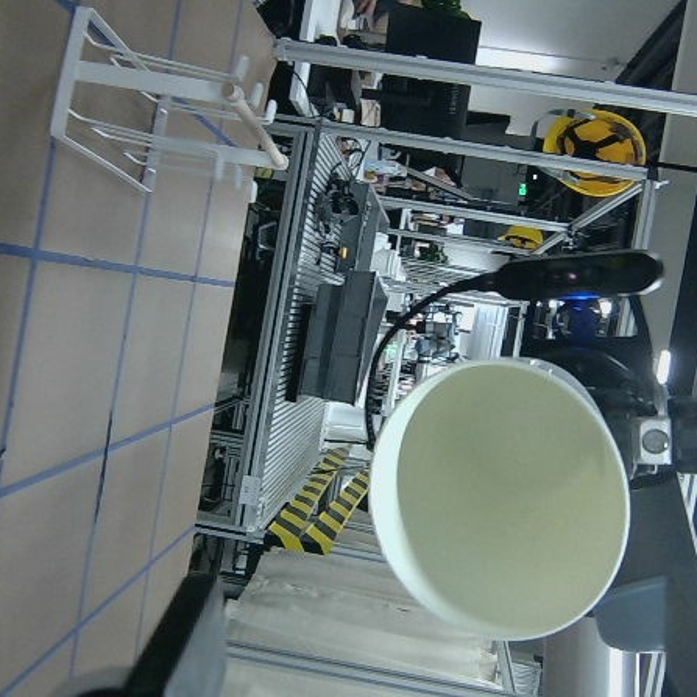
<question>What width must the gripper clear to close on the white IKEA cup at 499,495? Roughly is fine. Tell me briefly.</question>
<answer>The estimated width of the white IKEA cup at 499,495 is 9cm.</answer>
